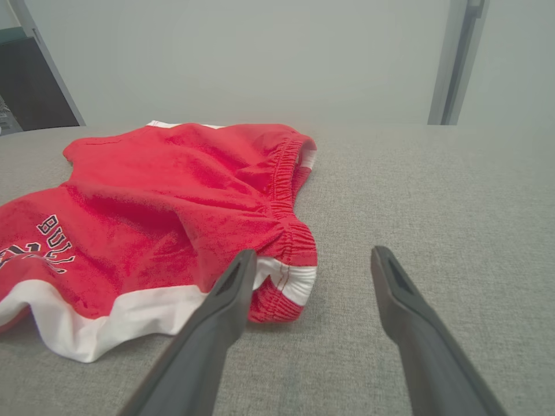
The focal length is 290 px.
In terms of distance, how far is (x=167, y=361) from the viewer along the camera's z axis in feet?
0.202

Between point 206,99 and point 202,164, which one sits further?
point 206,99

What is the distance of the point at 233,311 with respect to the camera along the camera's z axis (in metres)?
0.079

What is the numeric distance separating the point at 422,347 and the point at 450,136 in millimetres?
353

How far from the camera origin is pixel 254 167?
0.251 meters

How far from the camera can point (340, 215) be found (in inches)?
8.81

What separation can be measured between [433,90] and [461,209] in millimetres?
529

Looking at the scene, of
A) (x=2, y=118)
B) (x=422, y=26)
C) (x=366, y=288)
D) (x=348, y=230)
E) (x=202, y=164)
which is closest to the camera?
(x=366, y=288)

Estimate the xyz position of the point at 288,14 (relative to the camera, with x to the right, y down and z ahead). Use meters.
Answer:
(0.023, -0.398, 0.612)

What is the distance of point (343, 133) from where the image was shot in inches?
14.48

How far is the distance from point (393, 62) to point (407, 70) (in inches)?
1.48

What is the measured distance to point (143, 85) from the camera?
0.781 metres

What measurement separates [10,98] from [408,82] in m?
1.464

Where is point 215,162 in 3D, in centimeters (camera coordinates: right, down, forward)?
(-5.9, -4.4, 28.9)

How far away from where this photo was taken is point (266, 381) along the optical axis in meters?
0.139

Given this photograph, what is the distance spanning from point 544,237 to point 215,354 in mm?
241

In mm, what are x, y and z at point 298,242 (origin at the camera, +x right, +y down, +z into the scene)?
(10, 16, 134)

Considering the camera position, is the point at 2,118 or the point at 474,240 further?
the point at 2,118

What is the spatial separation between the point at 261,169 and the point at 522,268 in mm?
206

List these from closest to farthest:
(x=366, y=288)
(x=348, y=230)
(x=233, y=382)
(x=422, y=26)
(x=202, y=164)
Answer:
(x=233, y=382)
(x=366, y=288)
(x=348, y=230)
(x=202, y=164)
(x=422, y=26)

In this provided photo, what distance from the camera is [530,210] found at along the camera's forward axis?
8.19 inches

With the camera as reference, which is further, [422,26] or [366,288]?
[422,26]

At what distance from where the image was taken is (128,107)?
0.828 m
